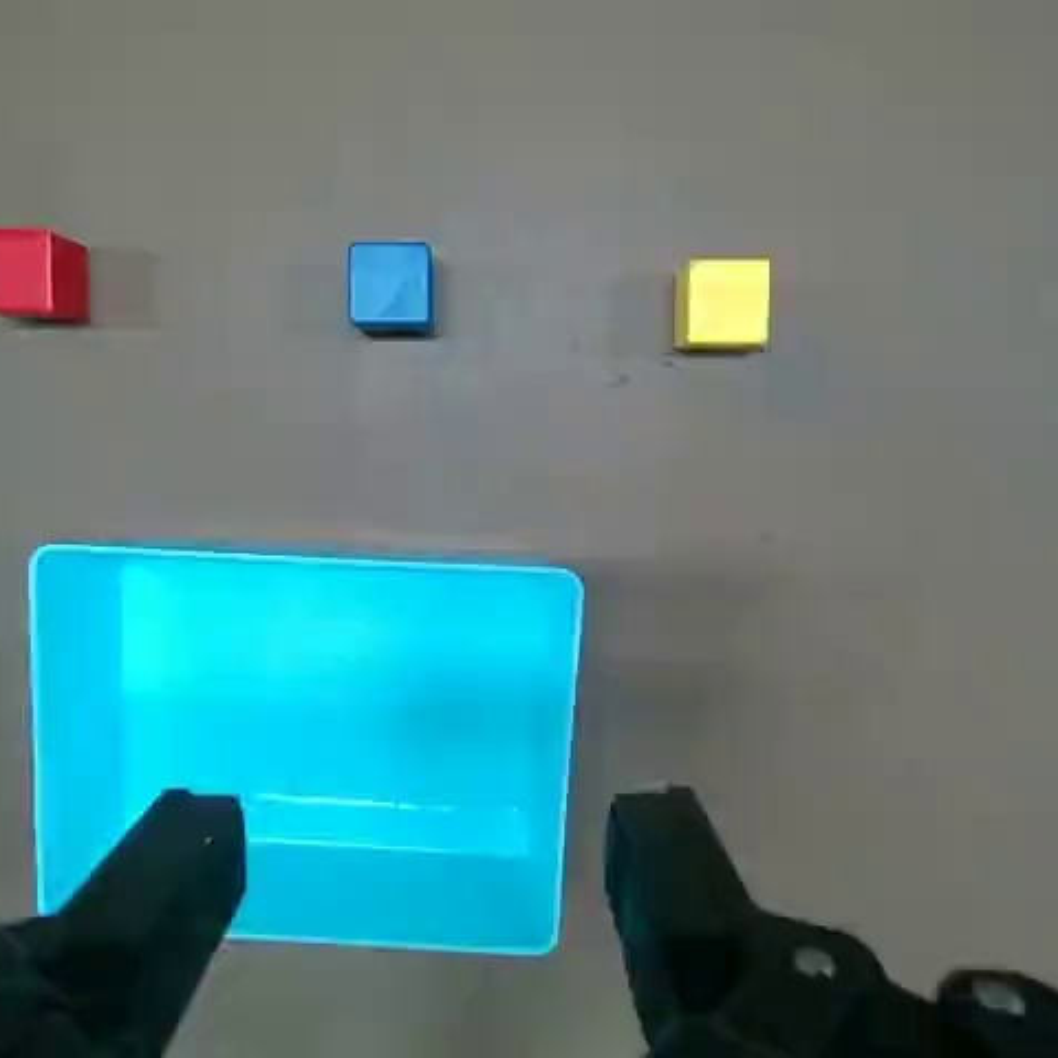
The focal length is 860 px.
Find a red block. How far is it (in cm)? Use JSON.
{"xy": [31, 274], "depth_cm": 51.8}
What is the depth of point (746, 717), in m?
0.603
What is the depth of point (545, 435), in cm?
57.5
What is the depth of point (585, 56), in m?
0.541
